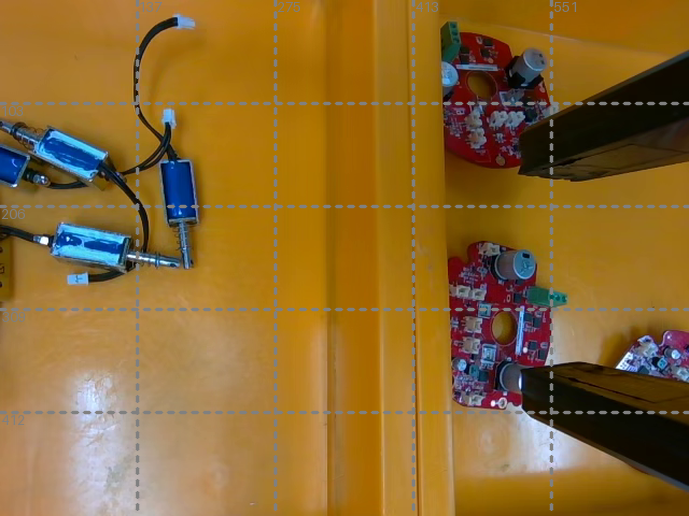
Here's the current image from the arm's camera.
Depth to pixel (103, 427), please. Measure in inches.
7.6 inches.
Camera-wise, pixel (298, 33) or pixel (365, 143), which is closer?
Pixel (365, 143).
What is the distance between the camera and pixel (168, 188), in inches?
The depth is 7.7 inches.
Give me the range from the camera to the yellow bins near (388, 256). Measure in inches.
Looks like 6.5 inches.
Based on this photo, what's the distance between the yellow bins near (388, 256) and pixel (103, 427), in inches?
Roughly 6.0 inches in a straight line.
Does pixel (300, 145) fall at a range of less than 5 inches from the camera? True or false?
false
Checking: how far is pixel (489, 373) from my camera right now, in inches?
About 9.2 inches.
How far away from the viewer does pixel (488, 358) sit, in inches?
It's about 9.2 inches away.
